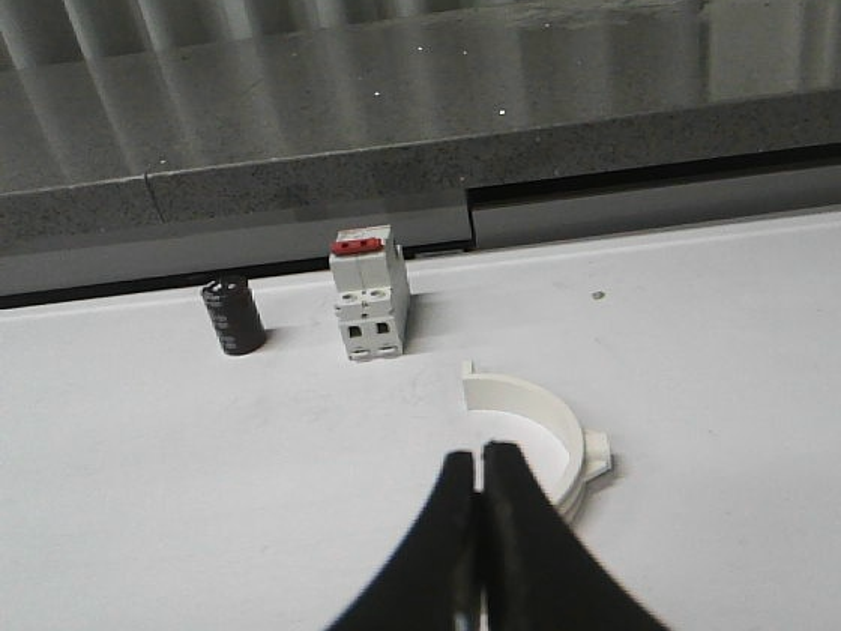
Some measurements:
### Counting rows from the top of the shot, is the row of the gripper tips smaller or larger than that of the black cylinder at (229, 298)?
The row number is larger for the gripper tips.

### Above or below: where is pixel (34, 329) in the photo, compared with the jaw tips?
In the photo, pixel (34, 329) is above the jaw tips.

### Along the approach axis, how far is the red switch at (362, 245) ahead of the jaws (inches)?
Around 13 in forward.

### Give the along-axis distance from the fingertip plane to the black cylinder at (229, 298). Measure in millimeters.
The black cylinder at (229, 298): 350 mm.

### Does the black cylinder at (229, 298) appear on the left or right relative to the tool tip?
Left!

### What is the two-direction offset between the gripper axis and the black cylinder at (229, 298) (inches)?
You'd move 6 in left and 4 in down.

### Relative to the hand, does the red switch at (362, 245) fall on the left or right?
Left, as far as I can tell.

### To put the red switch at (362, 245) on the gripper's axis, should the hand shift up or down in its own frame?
You'd move down.

